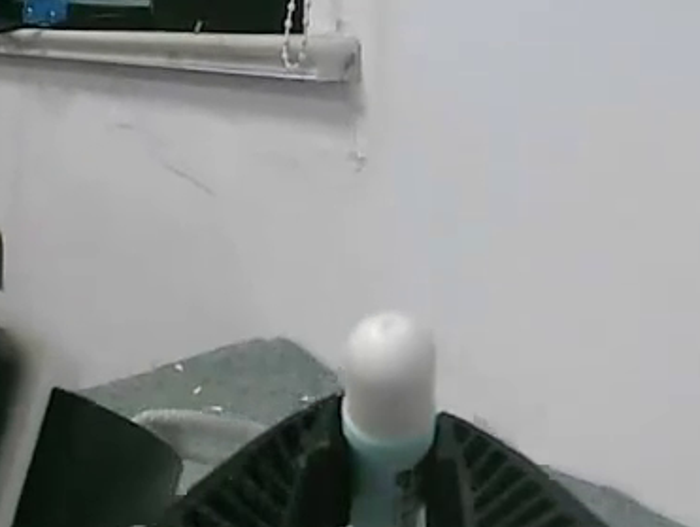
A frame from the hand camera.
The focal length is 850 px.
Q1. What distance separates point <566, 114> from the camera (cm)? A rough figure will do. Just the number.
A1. 49

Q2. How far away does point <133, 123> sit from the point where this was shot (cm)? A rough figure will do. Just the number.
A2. 85

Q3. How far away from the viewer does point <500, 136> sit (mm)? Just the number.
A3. 532

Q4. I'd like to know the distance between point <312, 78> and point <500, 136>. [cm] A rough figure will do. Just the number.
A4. 17

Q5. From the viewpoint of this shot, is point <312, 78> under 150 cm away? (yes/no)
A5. yes

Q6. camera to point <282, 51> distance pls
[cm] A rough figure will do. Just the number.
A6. 64

